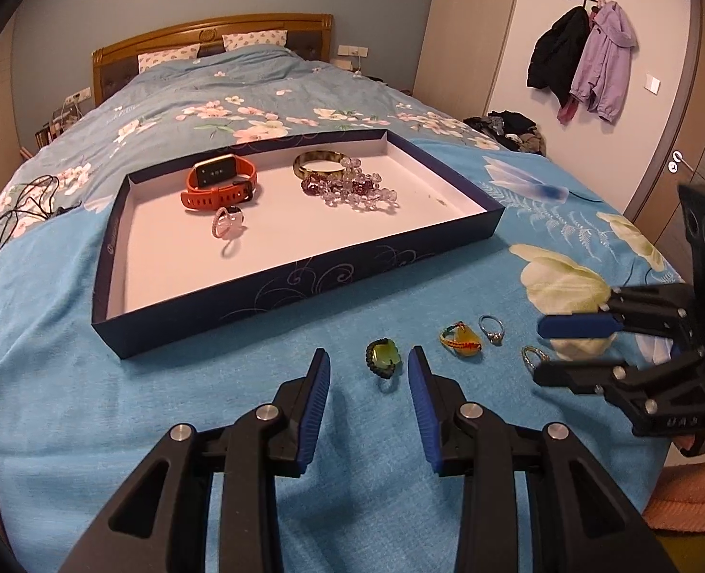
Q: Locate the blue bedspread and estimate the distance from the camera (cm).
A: (173, 404), 12 centimeters
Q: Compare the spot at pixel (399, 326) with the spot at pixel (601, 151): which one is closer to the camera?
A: The spot at pixel (399, 326)
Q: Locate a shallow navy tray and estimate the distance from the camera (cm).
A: (298, 279), 16 centimeters
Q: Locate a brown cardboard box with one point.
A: I can't see the brown cardboard box here.
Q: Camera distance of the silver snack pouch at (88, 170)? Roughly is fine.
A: I'd need a view that shows the silver snack pouch, and this one doesn't.
